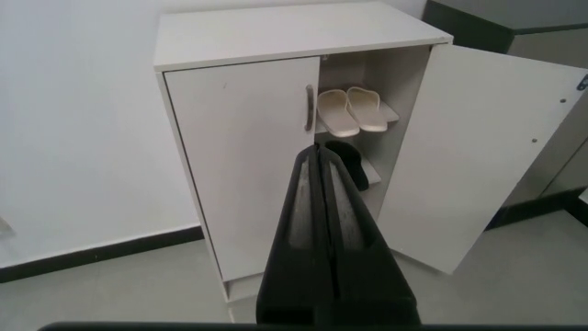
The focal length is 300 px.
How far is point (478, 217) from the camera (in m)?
0.796
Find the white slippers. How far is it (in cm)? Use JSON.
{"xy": [356, 108], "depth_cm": 76.9}
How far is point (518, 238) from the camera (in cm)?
129.3
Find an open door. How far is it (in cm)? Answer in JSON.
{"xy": [486, 157], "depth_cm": 68.6}
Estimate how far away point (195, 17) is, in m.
0.640
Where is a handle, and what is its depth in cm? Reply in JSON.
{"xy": [310, 105], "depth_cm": 57.1}
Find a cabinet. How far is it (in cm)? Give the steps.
Position in the image: (275, 33)
Edge pixels: (183, 160), (566, 111)
Apparent size = sqrt((566 - 183)^2 + (160 - 111)^2) = 386 px
Actual size: about 72.9 cm
Depth = focal length * actual size / apparent size = 300 * 72.9 / 386 = 56.7 cm
